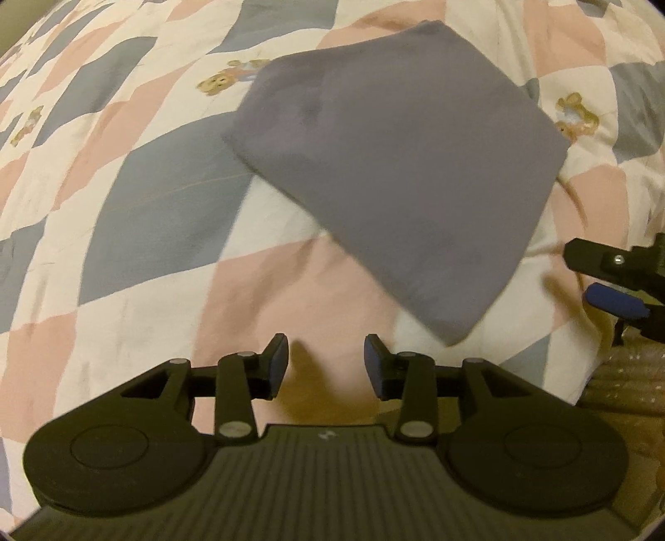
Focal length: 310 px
What's the distance from my viewpoint to the grey garment located at (398, 175)? Tell me briefly.
=> 17.8cm from the camera.
Quick one: depth of the checked quilt located at (137, 217)? Tell me briefly.
=> Around 18.7cm.
From the camera, how far is the spot at pixel (297, 107)? Tell me briefly.
=> Roughly 17.5cm.
From the camera, how far is the spot at pixel (194, 300)? Tell me briefly.
=> 17.5cm from the camera.
Depth to the spot at pixel (424, 77), please. Answer in a sentence.
=> That's 18.2cm.
Is the spot at pixel (391, 155) less than 27cm from the camera? Return a boolean.
=> true
distance camera the spot at pixel (368, 212)
Tell me briefly.
=> Depth: 17.9cm.
Estimate how far from the lens the spot at pixel (495, 132) is. Tell me briefly.
=> 18.6cm from the camera.
